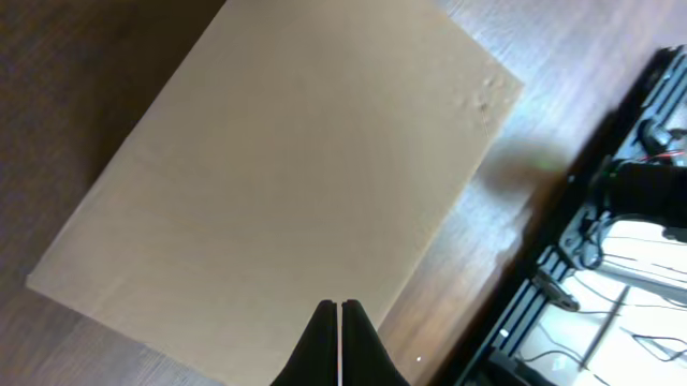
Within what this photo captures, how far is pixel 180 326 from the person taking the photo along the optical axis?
0.149 metres

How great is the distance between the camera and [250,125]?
0.481 ft

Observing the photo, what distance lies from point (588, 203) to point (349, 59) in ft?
1.180

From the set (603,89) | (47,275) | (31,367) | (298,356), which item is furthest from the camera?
(603,89)

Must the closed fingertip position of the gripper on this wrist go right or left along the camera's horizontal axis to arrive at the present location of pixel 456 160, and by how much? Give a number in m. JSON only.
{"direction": "right", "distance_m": 0.057}

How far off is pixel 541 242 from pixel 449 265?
0.125m

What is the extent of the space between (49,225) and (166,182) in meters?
0.135

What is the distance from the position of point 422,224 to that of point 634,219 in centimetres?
34.2

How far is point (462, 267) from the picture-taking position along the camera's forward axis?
0.360 m

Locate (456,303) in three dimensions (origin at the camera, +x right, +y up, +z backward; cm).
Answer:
(11.8, -11.6, -36.6)

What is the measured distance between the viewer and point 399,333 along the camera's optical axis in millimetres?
341

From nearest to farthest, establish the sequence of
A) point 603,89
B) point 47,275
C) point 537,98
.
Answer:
point 47,275
point 537,98
point 603,89

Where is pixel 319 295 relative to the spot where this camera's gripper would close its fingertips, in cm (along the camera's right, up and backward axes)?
(-1.1, -1.4, -6.8)

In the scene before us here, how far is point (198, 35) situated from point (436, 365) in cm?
37.4

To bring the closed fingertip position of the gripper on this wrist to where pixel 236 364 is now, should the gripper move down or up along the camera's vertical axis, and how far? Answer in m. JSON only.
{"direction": "down", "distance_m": 0.045}

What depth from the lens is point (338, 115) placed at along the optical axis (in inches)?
6.20

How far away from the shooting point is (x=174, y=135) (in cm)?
13.7

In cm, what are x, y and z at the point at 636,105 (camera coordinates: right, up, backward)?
(35.2, 10.7, -41.5)

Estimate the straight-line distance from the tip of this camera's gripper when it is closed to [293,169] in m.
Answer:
0.077

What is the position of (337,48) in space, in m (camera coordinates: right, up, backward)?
(-0.003, 0.065, -0.154)

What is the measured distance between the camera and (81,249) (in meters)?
0.132

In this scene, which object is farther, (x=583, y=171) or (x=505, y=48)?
(x=583, y=171)

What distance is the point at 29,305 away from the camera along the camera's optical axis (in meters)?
0.215

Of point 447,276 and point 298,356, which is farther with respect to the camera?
point 447,276

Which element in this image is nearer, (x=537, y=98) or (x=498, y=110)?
(x=498, y=110)

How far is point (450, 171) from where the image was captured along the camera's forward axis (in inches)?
6.77
